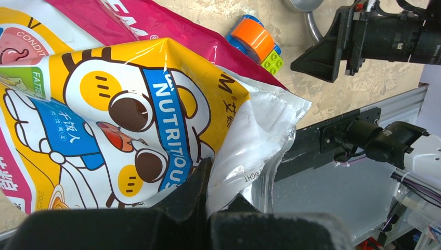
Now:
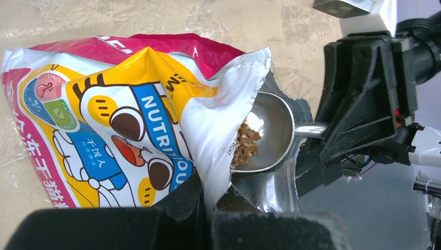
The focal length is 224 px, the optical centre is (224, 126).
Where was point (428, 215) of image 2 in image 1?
[393, 199]
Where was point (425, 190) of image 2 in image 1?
[401, 180]
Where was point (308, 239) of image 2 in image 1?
on the gripper
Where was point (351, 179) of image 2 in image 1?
[339, 165]
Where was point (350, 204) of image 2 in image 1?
[331, 186]
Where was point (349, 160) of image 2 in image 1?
[343, 148]
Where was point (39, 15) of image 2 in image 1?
out of view
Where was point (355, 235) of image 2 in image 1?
[327, 211]
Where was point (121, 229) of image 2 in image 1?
on the gripper
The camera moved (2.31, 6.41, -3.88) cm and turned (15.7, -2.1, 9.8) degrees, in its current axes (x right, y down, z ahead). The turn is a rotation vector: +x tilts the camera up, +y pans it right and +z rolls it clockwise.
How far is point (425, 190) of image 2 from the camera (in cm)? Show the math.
Same point in image 1: (401, 180)
Lens distortion: small
Without the rotation = (401, 180) rotated by (-15.7, 2.1, -9.8) degrees = (446, 216)
Shift in y = 216 - 190 = 26 px
Pixels from centre = 216 - 126 = 90 px
Depth = (focal length · move down - pixels from centre · move ahead) / shift = (224 · 6.41 - 90 · (-3.88)) / 26 = (1435.84 - (-349.2)) / 26 = 1785.04 / 26 = 68.7 cm
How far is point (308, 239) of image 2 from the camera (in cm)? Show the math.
Same point in image 1: it moves with the camera, so can't triangulate
Depth by eye ≈ 3.1 cm
